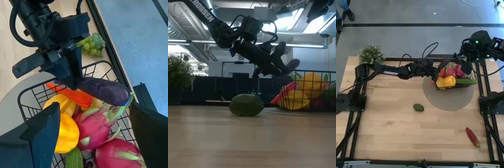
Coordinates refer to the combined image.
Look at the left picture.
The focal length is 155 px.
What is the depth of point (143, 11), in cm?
164.5
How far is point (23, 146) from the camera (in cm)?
5.3
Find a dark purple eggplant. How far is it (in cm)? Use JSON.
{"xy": [103, 89], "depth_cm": 23.6}
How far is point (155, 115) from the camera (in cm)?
8.2
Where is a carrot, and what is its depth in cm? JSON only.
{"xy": [73, 95], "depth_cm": 36.7}
